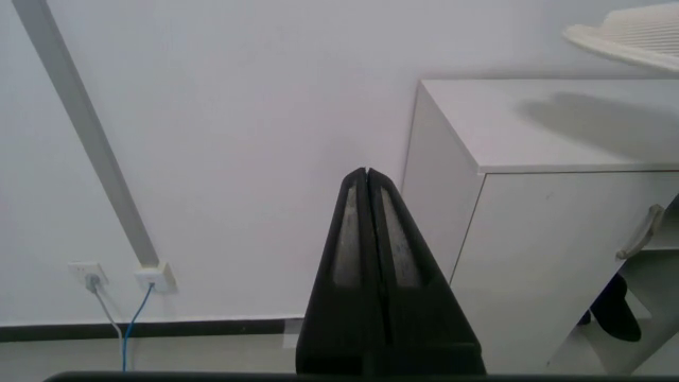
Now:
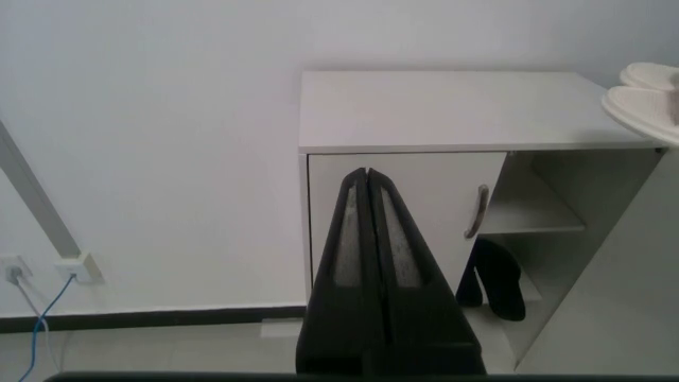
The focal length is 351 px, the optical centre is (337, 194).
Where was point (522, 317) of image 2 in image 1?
[638, 338]
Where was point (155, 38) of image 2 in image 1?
[271, 45]
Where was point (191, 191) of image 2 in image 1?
[281, 201]
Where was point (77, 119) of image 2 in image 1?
[179, 128]
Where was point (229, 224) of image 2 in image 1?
[313, 234]
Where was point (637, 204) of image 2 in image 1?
out of view
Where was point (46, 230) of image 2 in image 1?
[132, 240]
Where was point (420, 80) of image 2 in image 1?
[553, 88]
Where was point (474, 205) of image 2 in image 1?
[640, 225]
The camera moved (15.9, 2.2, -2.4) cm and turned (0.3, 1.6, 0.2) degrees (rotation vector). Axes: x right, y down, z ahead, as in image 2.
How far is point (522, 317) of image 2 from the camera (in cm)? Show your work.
Same point in image 1: (638, 338)
Lens distortion: small
Without the rotation = (638, 338) rotated by (-0.3, -1.6, -0.2) degrees = (622, 336)
Shift in x = 622 - 522 = 100 px
Pixels from centre = 622 - 337 = 285 px
Depth = (focal length · move right - pixels from centre · move ahead) / shift = (351 · 15.9 - 285 · (-2.4)) / 100 = (5580.9 - (-684)) / 100 = 6264.9 / 100 = 62.6 cm
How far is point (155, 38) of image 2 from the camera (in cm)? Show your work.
Same point in image 1: (271, 45)
Lens distortion: small
Without the rotation = (271, 45) rotated by (-0.3, -1.6, -0.2) degrees = (260, 47)
Shift in x = 260 - 155 = 105 px
Pixels from centre = 260 - 337 = -77 px
Depth = (focal length · move right - pixels from centre · move ahead) / shift = (351 · 15.9 - (-77) · (-2.4)) / 105 = (5580.9 - 184.8) / 105 = 5396.1 / 105 = 51.4 cm
